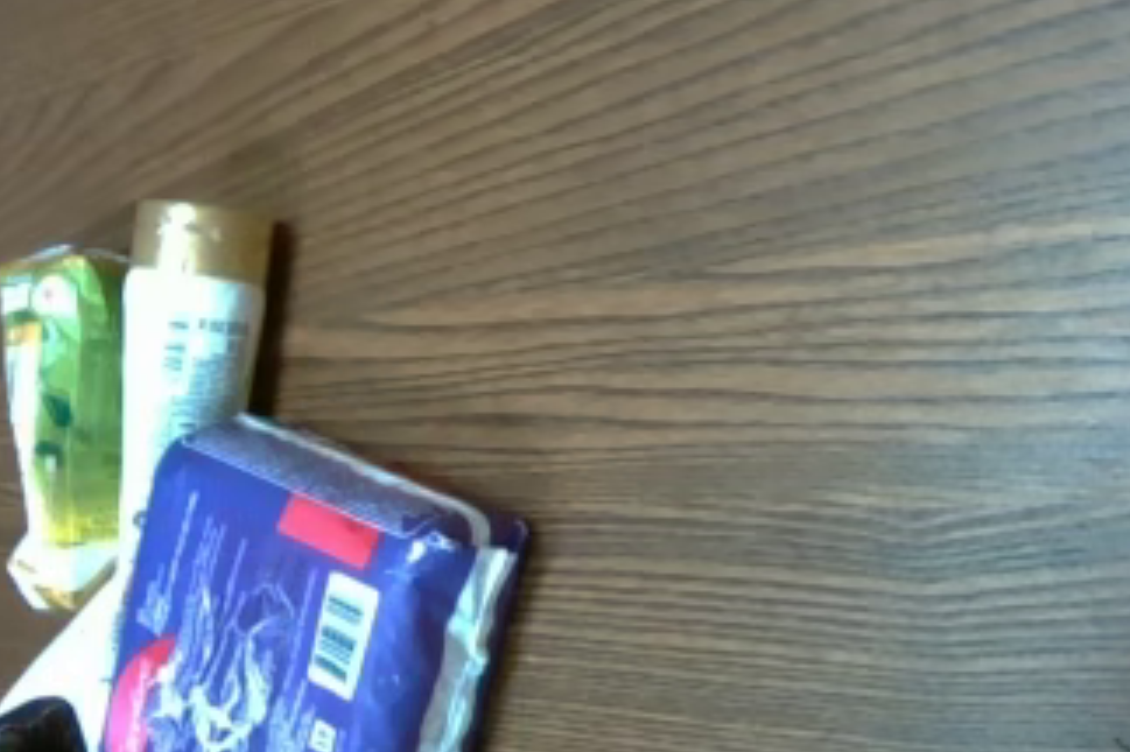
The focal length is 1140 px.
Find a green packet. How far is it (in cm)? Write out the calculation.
Pixel: (57, 285)
Opposite edges: (62, 246), (62, 606)
Apparent span = 606 − 246 = 360 px
True span ≈ 13.5 cm
Depth = focal length × true span ÷ apparent span = 1140 × 13.5 ÷ 360 = 42.8 cm
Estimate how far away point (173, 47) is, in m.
0.471
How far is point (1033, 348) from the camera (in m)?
0.292
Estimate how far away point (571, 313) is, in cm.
36.3
